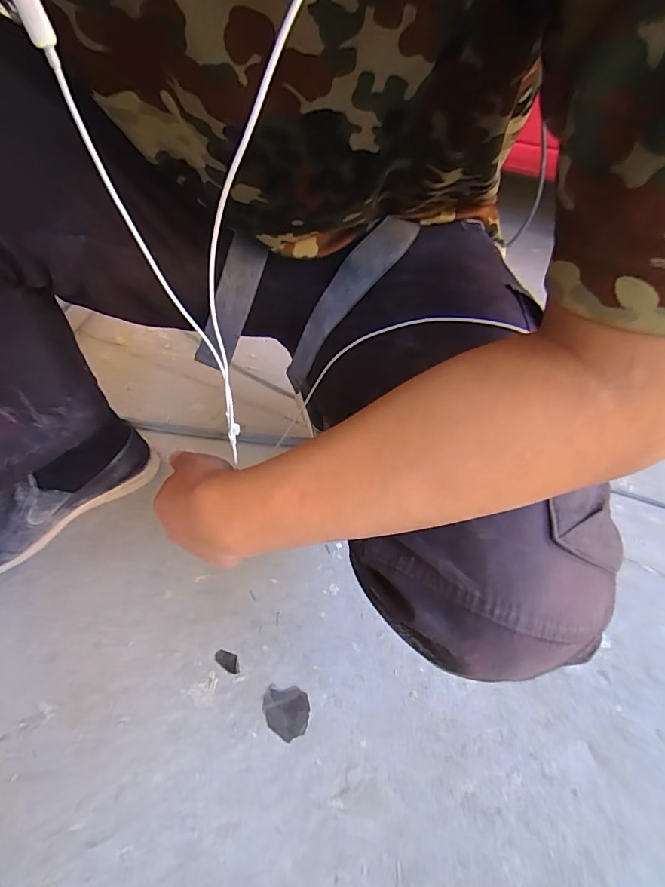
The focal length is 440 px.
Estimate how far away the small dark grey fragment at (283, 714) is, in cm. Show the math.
Opposite edges: (288, 687), (288, 743)
Real size ≈ 5.5 cm
Apparent size = 743 - 687 = 56 px
Distance from the camera = focal length · real size / apparent size = 440 · 5.5 / 56 = 43.2 cm
